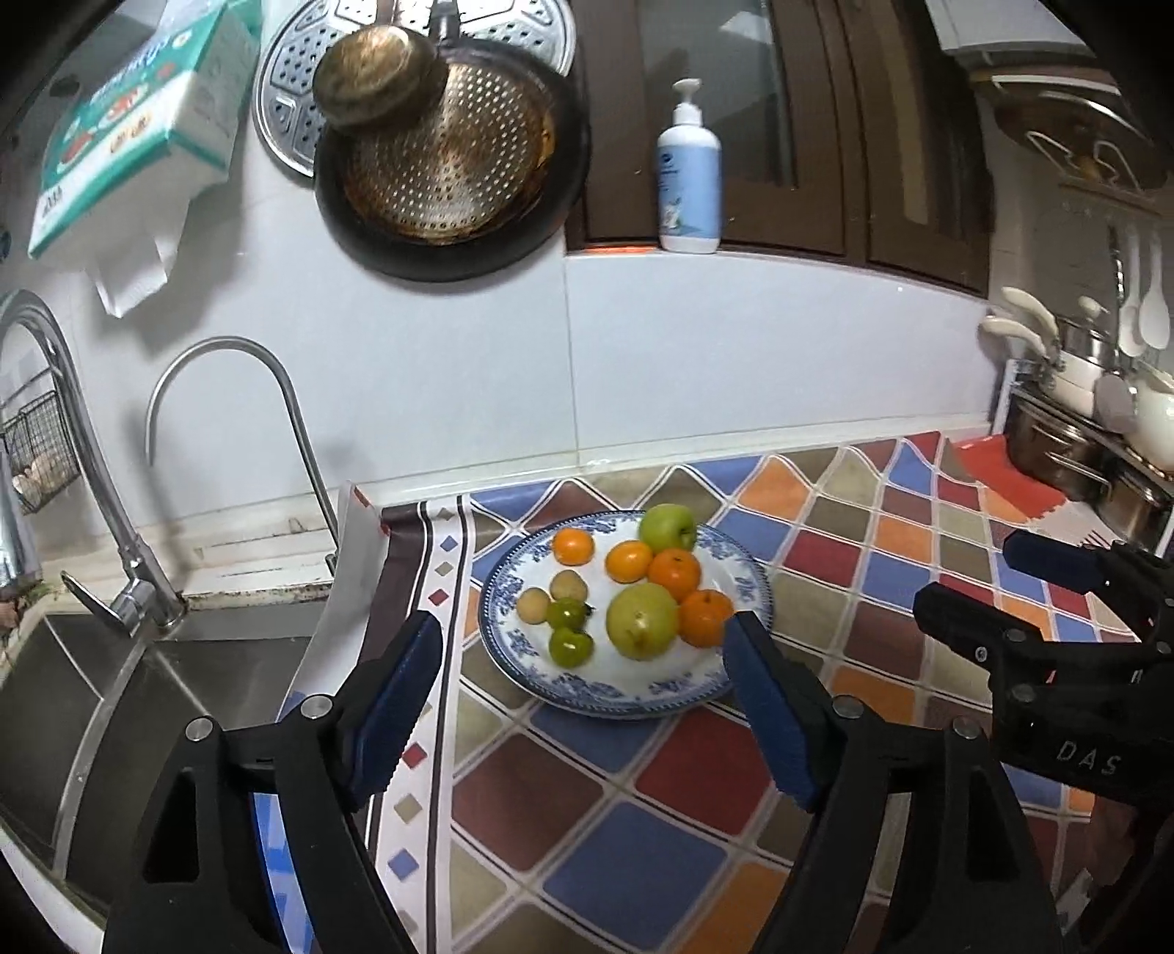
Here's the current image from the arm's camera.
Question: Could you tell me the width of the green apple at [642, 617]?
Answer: 0.045 m or so.

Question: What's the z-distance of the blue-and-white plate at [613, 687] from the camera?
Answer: Estimated at 0.262 m.

